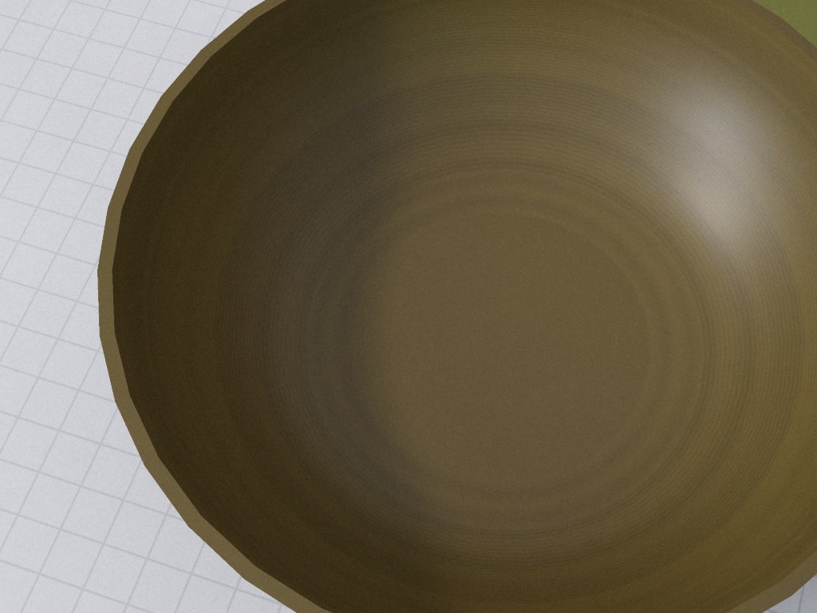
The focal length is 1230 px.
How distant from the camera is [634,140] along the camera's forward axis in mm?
302

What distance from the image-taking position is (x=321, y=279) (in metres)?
0.296

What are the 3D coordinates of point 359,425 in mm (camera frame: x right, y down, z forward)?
(-11, 27, 280)

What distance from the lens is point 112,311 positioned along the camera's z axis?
0.245 m

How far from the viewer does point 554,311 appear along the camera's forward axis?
11.52 inches

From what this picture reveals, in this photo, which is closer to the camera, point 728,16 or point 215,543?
point 215,543

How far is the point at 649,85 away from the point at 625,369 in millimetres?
69

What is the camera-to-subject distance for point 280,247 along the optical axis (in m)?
0.293

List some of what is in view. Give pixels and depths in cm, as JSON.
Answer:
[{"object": "bowl", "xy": [480, 304], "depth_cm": 29.4}]

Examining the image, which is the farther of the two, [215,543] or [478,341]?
[478,341]

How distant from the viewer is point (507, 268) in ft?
0.978

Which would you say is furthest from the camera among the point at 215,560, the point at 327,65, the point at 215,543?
the point at 327,65

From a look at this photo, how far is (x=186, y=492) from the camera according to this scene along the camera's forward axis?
22.9cm

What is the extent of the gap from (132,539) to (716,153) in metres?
0.162

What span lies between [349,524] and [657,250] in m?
0.102

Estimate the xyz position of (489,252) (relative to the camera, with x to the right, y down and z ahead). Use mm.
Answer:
(20, -13, 300)

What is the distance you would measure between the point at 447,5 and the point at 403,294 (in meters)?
0.070

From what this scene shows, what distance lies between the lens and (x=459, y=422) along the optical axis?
11.05 inches
